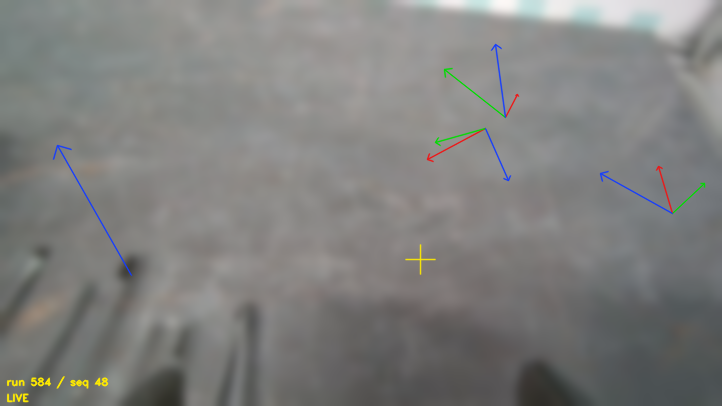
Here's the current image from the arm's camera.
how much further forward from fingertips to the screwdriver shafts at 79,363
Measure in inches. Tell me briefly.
2.2 inches forward.
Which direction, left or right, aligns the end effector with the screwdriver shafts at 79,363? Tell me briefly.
Left!
